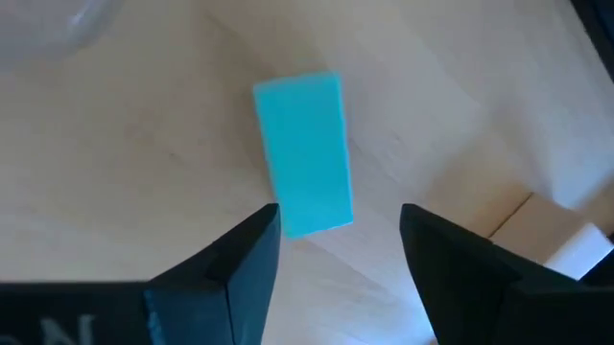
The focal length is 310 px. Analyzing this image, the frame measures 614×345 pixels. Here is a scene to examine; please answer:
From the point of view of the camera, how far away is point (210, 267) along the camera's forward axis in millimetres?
65

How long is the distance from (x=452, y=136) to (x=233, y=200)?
0.11 metres

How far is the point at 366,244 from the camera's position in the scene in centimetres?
16.7

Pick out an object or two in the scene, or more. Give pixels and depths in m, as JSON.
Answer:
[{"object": "pale mint block", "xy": [302, 152], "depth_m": 0.122}]

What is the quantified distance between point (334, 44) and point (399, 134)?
0.05m

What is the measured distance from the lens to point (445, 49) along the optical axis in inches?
5.34

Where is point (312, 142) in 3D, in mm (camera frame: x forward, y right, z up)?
(121, 3, 12)

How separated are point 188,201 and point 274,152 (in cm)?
4.6

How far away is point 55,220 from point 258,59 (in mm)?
105

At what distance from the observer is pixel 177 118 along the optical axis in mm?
120

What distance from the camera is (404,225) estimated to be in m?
0.10

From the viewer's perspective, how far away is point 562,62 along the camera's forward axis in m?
0.15

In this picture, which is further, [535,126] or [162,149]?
[535,126]

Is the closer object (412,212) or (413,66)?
(412,212)

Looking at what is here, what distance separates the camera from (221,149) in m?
0.13

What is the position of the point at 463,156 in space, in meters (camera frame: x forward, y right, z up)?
(0.160, 0.083, 0.009)

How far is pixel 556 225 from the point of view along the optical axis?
15.2 cm

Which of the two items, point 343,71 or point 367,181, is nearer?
point 343,71
